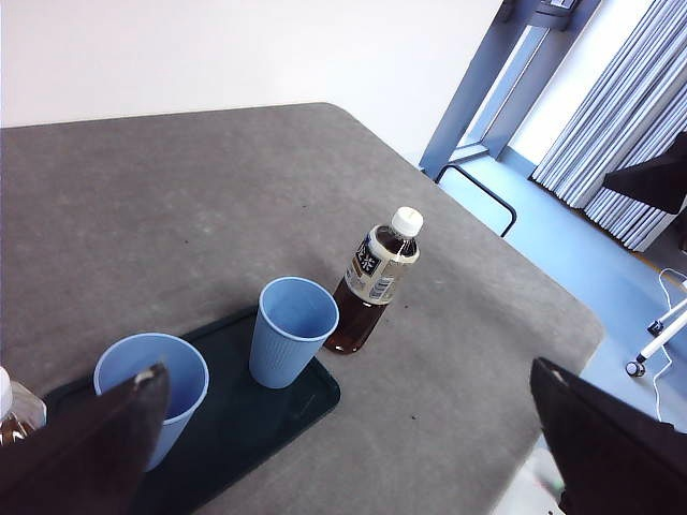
Depth to point (429, 27), please.
Options: 74.3 inches | 52.4 inches
52.4 inches
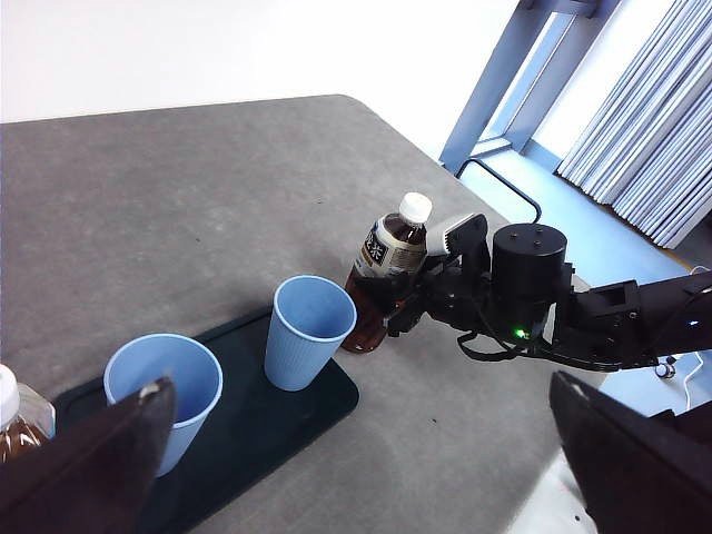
Depth to point (88, 22), please.
Options: 110.3 inches | 54.2 inches | 26.6 inches
26.6 inches
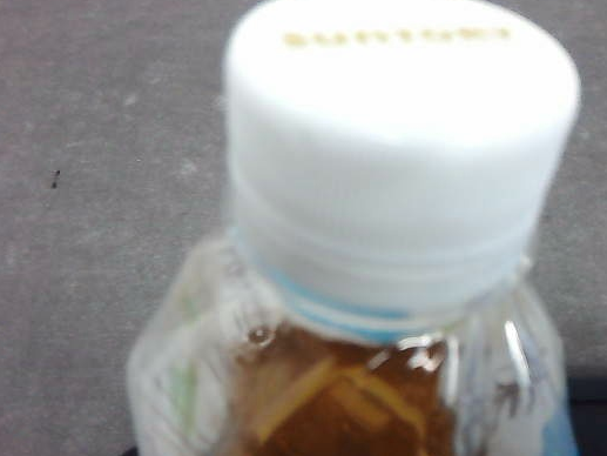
Depth to point (268, 149), please.
Options: 10.2 inches | 6.2 inches
10.2 inches
